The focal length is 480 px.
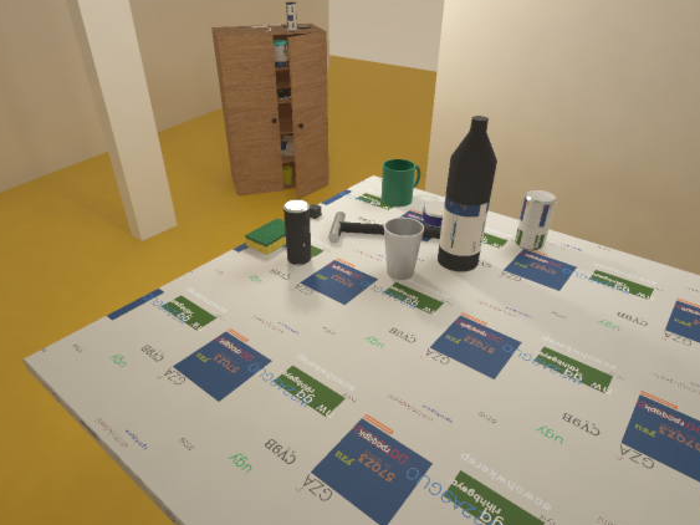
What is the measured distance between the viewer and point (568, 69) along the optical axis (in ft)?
4.38

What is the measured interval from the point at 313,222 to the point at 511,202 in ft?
2.43

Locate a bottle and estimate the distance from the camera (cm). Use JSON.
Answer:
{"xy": [468, 199], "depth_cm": 94.1}

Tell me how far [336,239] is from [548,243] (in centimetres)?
49.4

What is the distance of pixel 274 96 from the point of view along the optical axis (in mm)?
2673

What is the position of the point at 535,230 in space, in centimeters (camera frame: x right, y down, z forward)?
(40.8, -7.0, 107.6)

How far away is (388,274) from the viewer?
1.02m

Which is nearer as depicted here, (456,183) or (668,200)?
(456,183)

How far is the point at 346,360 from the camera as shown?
80.7 centimetres

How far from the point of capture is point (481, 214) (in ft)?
3.17

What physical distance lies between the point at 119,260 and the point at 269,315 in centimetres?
170.0

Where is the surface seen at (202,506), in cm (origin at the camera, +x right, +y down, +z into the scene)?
(-18.3, 30.2, 59.0)

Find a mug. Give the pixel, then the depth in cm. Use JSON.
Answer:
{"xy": [398, 182], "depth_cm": 124.9}

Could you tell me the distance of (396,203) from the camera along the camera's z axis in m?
1.28

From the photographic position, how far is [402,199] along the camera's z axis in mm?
1276

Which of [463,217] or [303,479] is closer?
[303,479]

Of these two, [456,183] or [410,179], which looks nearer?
[456,183]

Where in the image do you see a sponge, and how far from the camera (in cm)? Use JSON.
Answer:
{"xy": [267, 236], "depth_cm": 109.0}

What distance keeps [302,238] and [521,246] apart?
500 millimetres

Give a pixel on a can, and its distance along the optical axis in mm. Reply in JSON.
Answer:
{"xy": [535, 219], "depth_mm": 1063}

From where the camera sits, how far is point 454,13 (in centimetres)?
146.2
